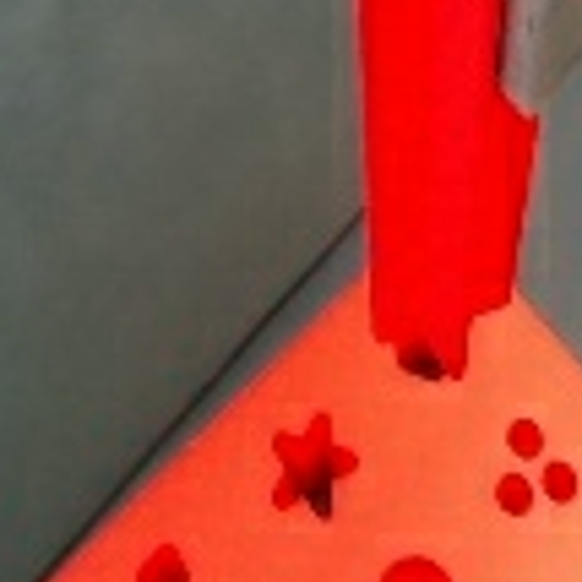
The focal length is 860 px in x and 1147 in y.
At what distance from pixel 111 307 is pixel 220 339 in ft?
0.190

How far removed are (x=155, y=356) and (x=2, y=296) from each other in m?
0.075

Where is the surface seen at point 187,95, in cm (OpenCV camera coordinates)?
(-5.2, -7.5, 43.7)

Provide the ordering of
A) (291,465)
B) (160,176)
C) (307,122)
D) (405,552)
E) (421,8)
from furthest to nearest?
(307,122), (160,176), (291,465), (405,552), (421,8)

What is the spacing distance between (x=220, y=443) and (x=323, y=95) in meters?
0.160

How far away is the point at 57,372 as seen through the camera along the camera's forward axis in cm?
42.1

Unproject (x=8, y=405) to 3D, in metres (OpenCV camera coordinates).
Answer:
(-0.126, 0.037, 0.412)

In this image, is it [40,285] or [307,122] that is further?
[307,122]

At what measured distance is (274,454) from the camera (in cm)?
39.0

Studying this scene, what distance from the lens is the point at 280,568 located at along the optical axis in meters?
0.367

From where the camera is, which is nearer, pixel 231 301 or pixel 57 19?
pixel 57 19

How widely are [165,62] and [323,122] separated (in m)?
0.092

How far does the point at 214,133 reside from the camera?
1.458ft

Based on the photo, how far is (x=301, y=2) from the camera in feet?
1.507

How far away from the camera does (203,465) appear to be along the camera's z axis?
390 millimetres

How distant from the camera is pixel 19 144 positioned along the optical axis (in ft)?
1.328

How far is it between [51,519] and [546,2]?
1.189 feet

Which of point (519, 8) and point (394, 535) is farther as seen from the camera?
point (394, 535)

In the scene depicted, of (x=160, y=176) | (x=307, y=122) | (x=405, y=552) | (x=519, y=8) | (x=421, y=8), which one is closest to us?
(x=519, y=8)

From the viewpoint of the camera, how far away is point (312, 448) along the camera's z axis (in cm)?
40.0

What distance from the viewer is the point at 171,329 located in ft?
1.455

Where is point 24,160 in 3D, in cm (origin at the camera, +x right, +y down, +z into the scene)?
(-12.1, -4.6, 40.6)

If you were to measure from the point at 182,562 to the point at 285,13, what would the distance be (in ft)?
0.706
